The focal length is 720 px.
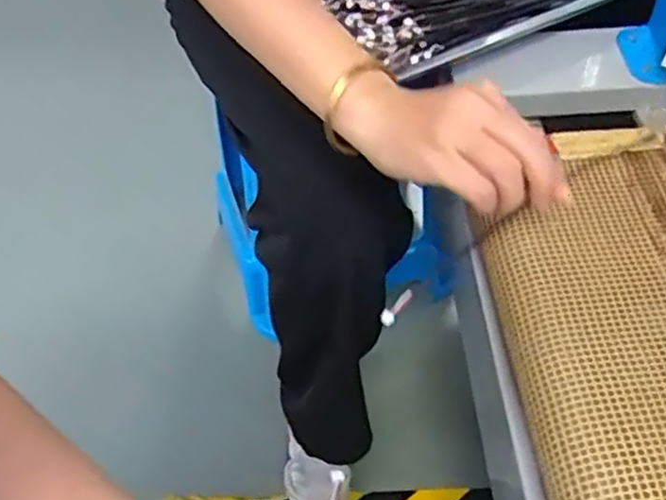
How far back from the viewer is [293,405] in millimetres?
868

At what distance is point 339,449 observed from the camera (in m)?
0.841

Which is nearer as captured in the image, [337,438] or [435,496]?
[337,438]

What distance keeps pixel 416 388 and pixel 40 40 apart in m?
1.646

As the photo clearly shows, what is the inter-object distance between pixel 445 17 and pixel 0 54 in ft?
6.252

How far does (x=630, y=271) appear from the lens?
48.6cm

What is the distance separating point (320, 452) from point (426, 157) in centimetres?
50.6

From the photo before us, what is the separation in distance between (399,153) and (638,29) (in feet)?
1.024

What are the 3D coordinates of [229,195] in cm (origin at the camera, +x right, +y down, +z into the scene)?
(-16.3, -8.6, 117.7)

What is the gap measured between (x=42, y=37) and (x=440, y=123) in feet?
6.623

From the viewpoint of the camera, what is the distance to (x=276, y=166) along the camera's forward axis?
676 millimetres

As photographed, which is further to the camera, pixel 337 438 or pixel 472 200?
pixel 337 438

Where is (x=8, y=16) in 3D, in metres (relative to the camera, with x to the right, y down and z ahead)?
(-0.905, -0.652, 2.142)

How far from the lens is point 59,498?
35.7cm

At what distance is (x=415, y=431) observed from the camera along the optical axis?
1.102m

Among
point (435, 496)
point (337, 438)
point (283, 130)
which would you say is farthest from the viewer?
point (435, 496)

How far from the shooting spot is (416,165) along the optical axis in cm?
45.6

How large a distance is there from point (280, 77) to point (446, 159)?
0.146 m

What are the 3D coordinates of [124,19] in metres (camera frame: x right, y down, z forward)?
(-0.575, -0.640, 2.098)

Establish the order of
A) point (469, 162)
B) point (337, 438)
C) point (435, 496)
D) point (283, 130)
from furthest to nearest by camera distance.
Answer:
1. point (435, 496)
2. point (337, 438)
3. point (283, 130)
4. point (469, 162)

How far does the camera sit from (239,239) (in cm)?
115.0

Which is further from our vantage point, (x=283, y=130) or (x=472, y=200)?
(x=283, y=130)

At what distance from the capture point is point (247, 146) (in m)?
0.731
